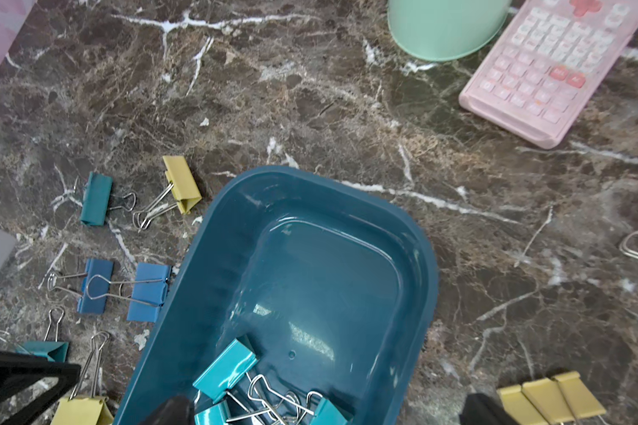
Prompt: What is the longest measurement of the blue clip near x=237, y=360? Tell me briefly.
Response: About 4.8cm, I think.

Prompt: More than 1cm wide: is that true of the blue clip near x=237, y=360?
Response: Yes

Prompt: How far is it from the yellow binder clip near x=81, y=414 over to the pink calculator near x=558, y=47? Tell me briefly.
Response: 49.1cm or so.

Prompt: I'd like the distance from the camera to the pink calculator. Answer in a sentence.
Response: Its depth is about 22.0cm.

